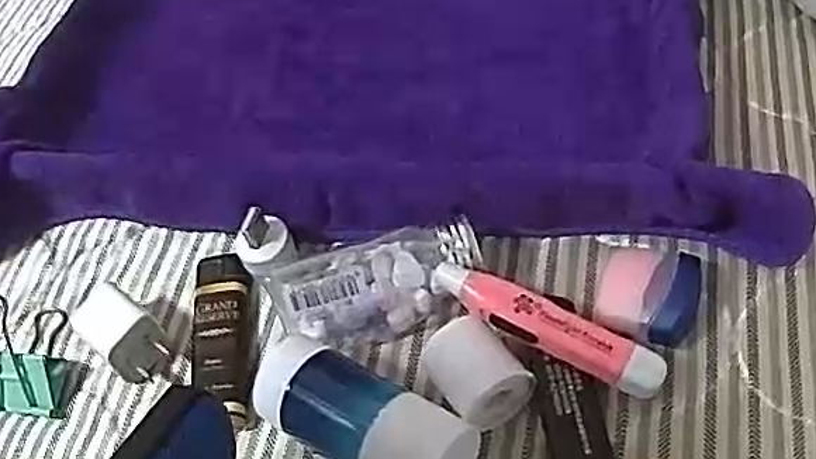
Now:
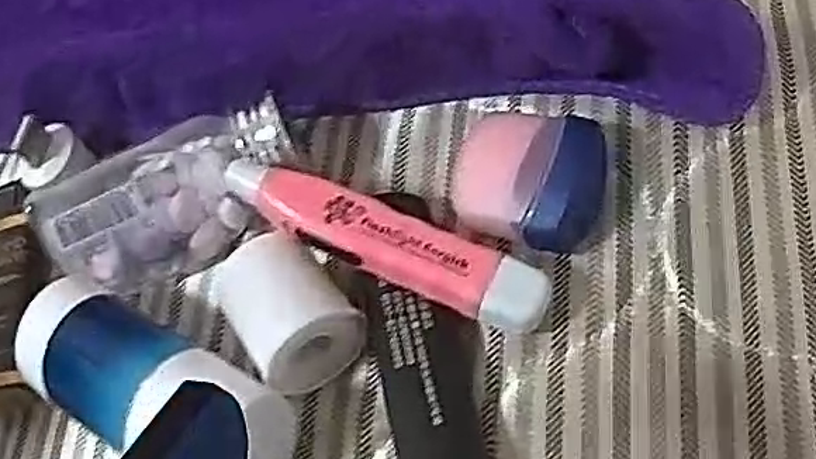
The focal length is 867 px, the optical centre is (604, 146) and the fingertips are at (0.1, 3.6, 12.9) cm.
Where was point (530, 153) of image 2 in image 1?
[654, 277]
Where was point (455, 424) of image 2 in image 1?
[599, 456]
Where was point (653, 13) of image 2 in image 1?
[741, 188]
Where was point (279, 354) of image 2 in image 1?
[477, 401]
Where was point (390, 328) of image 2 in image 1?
[552, 388]
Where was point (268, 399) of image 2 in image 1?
[471, 428]
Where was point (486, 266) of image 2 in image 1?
[625, 351]
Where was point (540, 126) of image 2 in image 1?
[659, 258]
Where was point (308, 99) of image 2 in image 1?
[482, 223]
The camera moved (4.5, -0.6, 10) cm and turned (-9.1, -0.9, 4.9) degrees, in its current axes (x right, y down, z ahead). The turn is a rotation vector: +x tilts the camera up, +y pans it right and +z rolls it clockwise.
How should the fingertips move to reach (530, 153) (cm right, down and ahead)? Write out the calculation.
Match in image 1: (654, 277)
Lens distortion: small
Without the rotation = (654, 277) rotated by (9.1, 0.9, -4.9) degrees = (672, 133)
Parallax in x = 672 - 530 = 142 px
Pixels from centre = 672 - 604 = 68 px
Depth = (focal length × move right - pixels from centre × move ahead) / parallax = (867 × 4.5 - 68 × 10) / 142 = (3901.5 - 680) / 142 = 3221.5 / 142 = 22.7 cm
Right of the camera = (x - centre x) × depth / focal length = (530 - 604) × 22.7 / 867 = -1.9 cm
Down from the camera = (y - centre y) × depth / focal length = (153 - 146) × 22.7 / 867 = 0.2 cm
From the fingertips = (right, down, depth) - fingertips = (-1.9, 0.2, 22.7) - (0.1, 3.6, 12.9) = (-2.0, -3.4, 9.8) cm
Is that point where the fingertips would close? no
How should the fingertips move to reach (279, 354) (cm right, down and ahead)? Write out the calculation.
Match in image 1: (477, 401)
Lens distortion: too large to triangulate
Depth by eye ≈ 19.0 cm
Right of the camera ≈ -7.7 cm
Down from the camera ≈ 4.9 cm
From the fingertips = (right, down, depth) - fingertips = (-7.7, 4.9, 19.0) - (0.1, 3.6, 12.9) = (-7.8, 1.3, 6.1) cm
Is that point where the fingertips would close? no
